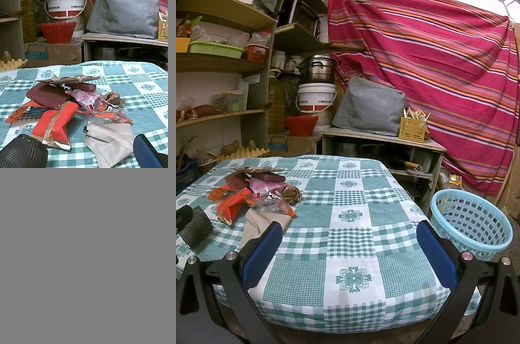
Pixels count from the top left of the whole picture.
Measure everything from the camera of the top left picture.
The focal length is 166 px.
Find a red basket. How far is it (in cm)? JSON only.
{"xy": [58, 31], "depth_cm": 93.2}
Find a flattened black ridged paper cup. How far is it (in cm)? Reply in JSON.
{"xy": [19, 165], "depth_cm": 18.4}
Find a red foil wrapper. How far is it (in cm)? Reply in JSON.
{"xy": [56, 126], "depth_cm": 26.9}
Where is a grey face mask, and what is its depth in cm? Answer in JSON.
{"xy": [109, 142], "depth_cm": 24.7}
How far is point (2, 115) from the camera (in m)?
0.367
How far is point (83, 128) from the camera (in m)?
0.311
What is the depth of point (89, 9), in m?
1.137
